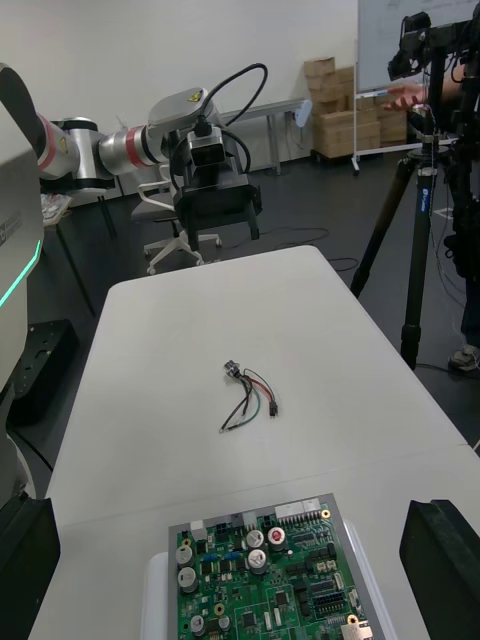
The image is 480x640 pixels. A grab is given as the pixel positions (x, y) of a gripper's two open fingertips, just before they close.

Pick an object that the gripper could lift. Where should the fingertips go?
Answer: [[183, 537], [215, 527]]

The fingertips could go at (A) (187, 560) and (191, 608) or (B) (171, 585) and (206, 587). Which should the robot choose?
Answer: B

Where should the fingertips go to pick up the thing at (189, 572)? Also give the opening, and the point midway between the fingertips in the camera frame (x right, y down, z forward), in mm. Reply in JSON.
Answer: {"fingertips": [[161, 596], [216, 570]], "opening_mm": 58, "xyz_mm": [-45, 261, 387]}

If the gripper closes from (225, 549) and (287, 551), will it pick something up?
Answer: No

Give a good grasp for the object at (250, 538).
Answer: [[246, 526], [270, 584]]

